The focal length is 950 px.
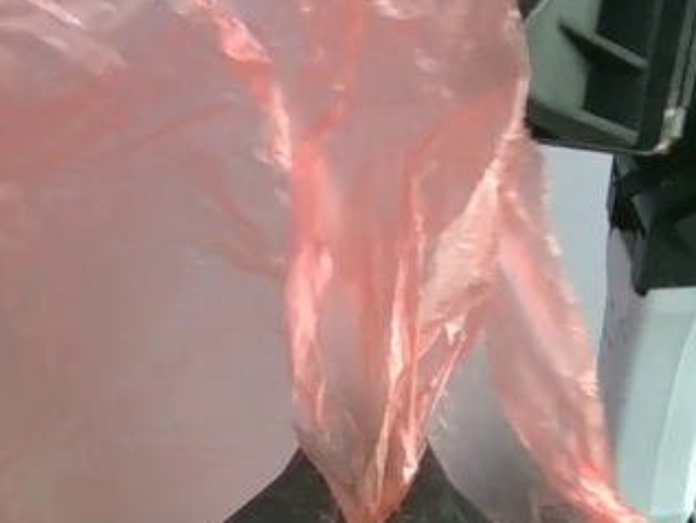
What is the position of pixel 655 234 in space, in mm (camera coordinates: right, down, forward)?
(130, -11, 396)

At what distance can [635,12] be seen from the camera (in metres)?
0.274

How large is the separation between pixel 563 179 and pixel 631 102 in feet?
1.642

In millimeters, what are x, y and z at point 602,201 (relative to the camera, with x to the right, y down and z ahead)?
(209, -49, 774)

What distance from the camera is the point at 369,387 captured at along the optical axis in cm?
10.6

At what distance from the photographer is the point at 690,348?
1.446ft

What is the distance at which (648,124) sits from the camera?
10.94 inches

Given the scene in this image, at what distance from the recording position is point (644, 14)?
273 mm

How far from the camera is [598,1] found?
10.56 inches

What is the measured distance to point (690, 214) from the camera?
0.385 m

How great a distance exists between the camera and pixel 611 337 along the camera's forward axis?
45.7 centimetres

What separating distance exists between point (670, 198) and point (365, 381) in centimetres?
31.1

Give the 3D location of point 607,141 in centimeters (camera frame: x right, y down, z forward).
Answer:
(7.4, -3.4, 27.1)

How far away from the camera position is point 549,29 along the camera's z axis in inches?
9.24
